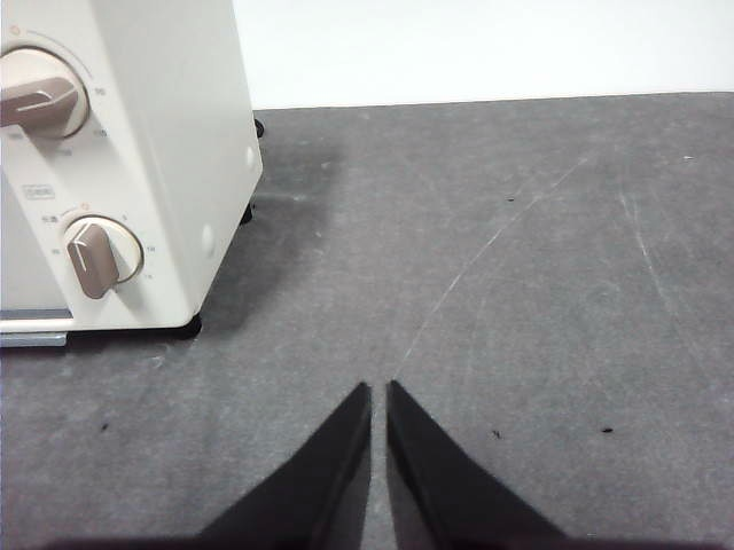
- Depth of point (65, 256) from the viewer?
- Maybe 255 mm.
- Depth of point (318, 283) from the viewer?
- Maybe 358 mm.
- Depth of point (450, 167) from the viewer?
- Maybe 515 mm.
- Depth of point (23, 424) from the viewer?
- Maybe 264 mm.
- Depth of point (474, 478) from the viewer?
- Maybe 78 mm.
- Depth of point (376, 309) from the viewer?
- Maybe 332 mm.
